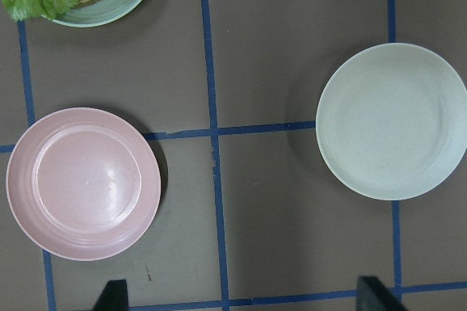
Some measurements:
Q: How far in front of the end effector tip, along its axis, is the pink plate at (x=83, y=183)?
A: 14.0in
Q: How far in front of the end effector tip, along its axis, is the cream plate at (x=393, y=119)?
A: 13.8in
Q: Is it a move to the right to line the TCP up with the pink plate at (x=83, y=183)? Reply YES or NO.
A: NO
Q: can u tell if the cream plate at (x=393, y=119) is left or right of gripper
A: right
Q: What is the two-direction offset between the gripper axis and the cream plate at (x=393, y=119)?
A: right 9.2in and up 2.5in
